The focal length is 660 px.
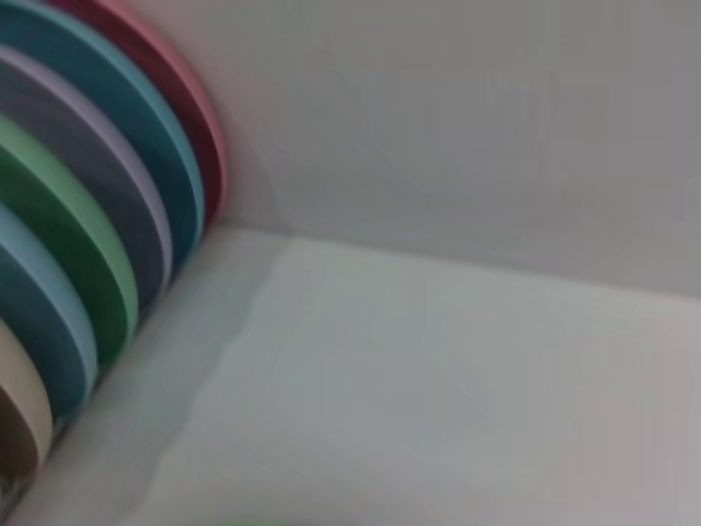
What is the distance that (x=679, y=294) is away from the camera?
1.377 ft

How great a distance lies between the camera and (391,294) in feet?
1.442

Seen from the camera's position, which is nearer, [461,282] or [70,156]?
[70,156]

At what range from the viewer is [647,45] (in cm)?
31.4

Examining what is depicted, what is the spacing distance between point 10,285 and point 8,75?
0.102m

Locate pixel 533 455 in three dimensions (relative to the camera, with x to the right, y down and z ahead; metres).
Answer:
(0.093, 0.100, 0.352)

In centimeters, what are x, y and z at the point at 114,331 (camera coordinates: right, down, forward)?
(-12.6, 3.5, 34.7)

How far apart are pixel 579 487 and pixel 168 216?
0.270 meters

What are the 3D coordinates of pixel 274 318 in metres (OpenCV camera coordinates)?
(-0.055, 0.036, 0.438)

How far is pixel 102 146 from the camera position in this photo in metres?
0.326

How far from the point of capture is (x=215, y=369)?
1.363ft

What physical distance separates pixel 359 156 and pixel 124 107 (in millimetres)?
135

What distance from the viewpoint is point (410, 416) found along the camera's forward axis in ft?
1.231

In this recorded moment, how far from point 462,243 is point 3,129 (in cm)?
26.9

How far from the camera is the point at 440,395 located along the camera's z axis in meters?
0.383

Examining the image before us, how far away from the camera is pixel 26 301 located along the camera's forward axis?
0.289 metres

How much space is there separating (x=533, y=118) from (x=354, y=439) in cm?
20.0

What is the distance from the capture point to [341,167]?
412 millimetres

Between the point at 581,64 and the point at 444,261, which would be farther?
the point at 444,261

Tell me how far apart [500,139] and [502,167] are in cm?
1.9
